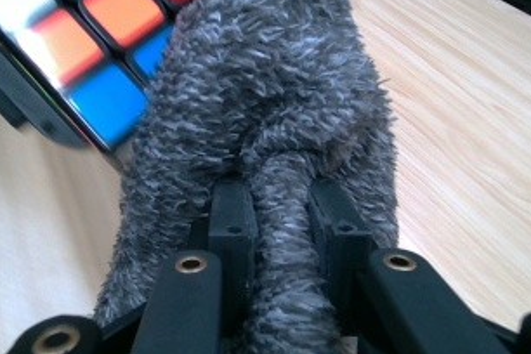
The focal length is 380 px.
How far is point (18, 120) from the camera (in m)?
0.12
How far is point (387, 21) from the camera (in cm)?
38.6
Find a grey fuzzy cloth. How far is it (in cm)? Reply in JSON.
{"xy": [275, 104], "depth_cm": 9.4}
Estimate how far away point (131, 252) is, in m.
0.10
